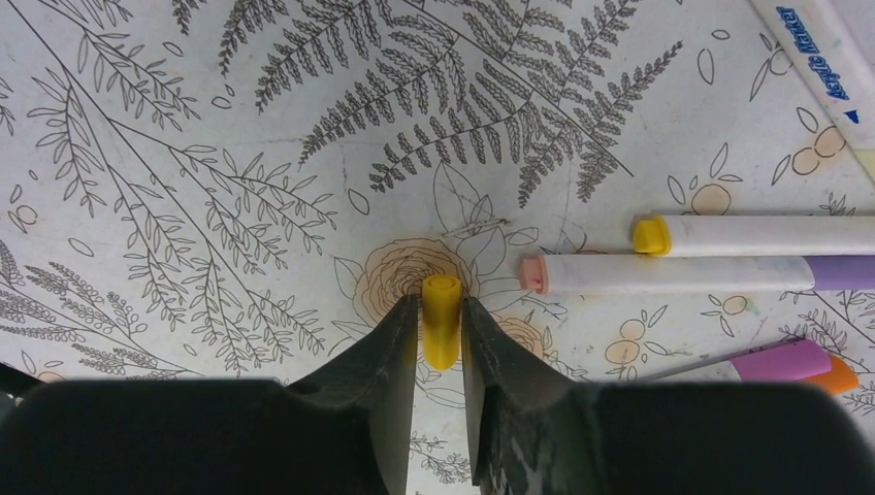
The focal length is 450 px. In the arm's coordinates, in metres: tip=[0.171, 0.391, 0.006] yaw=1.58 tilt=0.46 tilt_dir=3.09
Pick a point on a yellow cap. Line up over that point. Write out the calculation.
Yellow cap: pixel (442, 286)
Going straight down, the gripper lands at: (438, 304)
Error right in the picture ≈ 0.001 m
Error up in the picture ≈ 0.009 m
Picture right, in the arm's axes = (cos(yaw), sin(yaw)) = (cos(1.58), sin(1.58)) = (-0.009, 1.000)
Picture up, in the arm's axes = (-sin(yaw), cos(yaw)) = (-1.000, -0.009)
Move = error right · picture right + error up · picture up = 0.001 · (-0.009, 1.000) + 0.009 · (-1.000, -0.009) = (-0.009, 0.001) m
New position = tip + move = (0.171, 0.391) + (-0.009, 0.001) = (0.162, 0.392) m
Distance to move = √((-0.009)² + 0.001²) = 0.009 m
Already lined up (within 0.02 m)? 0.009 < 0.02, so yes
